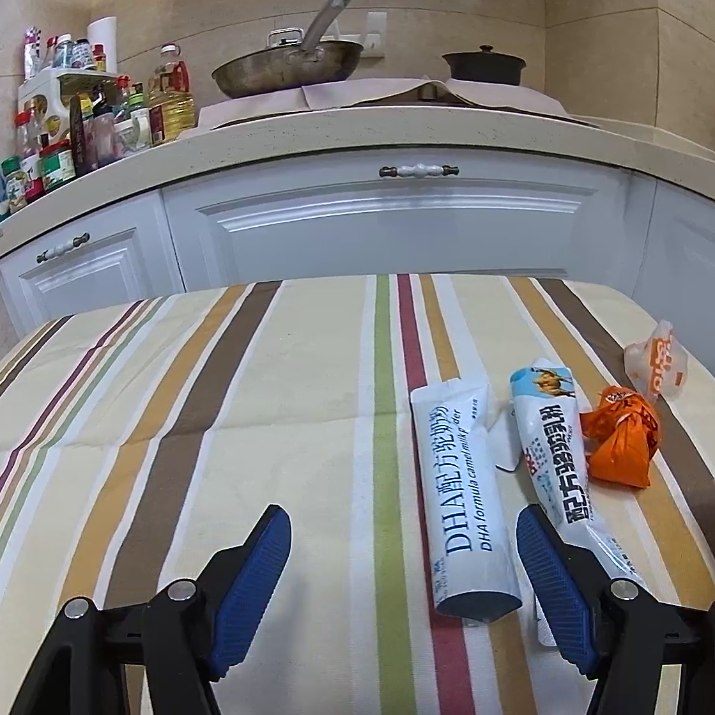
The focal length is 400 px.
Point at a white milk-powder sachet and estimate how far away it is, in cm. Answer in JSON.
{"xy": [465, 505], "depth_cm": 13.8}
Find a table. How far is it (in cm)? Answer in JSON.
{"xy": [149, 409], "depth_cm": 22.5}
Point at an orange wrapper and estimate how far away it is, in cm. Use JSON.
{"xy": [622, 438], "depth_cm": 15.8}
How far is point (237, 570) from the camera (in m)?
0.083
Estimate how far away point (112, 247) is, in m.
0.457
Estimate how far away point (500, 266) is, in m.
0.644
